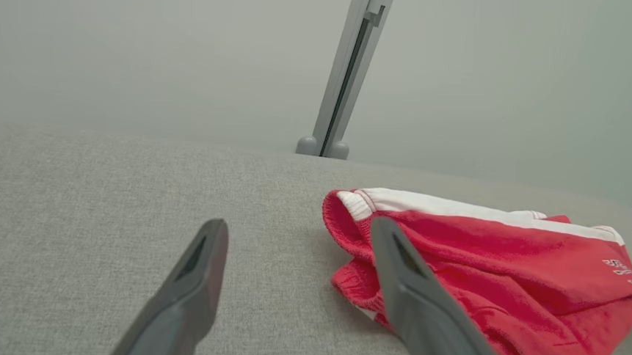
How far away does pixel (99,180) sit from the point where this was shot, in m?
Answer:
about 0.282 metres
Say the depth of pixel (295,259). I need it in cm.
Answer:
about 25.9 centimetres
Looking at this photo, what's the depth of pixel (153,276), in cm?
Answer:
about 21.5 centimetres
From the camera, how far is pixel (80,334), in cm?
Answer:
about 17.4 centimetres
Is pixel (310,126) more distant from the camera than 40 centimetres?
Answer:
yes
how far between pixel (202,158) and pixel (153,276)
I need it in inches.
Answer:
about 6.5 inches
